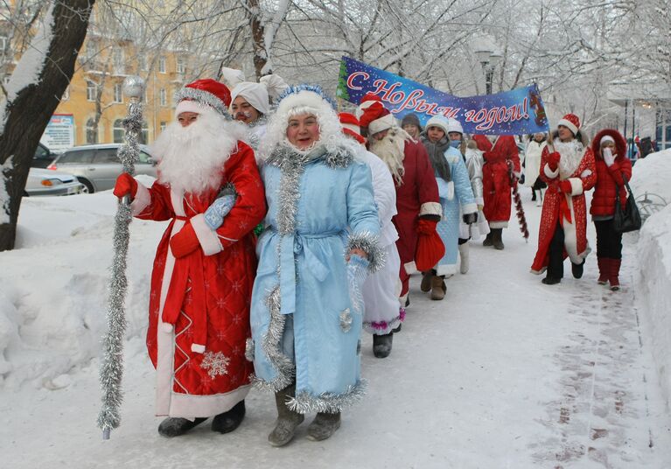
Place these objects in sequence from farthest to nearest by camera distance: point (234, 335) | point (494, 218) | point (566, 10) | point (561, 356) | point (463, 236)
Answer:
point (566, 10) → point (494, 218) → point (463, 236) → point (561, 356) → point (234, 335)

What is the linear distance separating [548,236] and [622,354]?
2498 millimetres

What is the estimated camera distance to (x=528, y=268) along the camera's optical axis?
8547mm

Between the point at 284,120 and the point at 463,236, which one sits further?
the point at 463,236

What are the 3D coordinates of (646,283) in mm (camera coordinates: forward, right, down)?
(6852, 3128, 488)

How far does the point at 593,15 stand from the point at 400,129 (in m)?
10.7

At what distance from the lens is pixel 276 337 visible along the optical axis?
353cm

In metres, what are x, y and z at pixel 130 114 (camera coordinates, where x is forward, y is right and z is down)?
(3.67, -1.10, -0.65)

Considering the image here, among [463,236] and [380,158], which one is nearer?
[380,158]

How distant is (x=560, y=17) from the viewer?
15.6 metres

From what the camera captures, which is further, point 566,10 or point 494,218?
point 566,10

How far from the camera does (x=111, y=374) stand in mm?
3537

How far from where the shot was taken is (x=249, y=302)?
370 centimetres

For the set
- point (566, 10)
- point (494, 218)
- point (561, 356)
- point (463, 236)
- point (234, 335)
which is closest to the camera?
point (234, 335)

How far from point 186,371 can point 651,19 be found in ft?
40.4

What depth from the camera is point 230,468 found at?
134 inches

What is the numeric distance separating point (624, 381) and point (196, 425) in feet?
9.30

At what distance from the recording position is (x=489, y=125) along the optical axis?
334 inches

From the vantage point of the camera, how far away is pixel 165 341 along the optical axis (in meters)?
3.54

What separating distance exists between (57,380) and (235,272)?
176cm

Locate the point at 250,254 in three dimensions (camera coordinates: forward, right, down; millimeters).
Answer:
(3799, -473, 110)

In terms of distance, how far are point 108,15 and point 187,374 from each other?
20.3 ft

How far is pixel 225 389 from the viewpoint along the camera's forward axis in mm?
3590
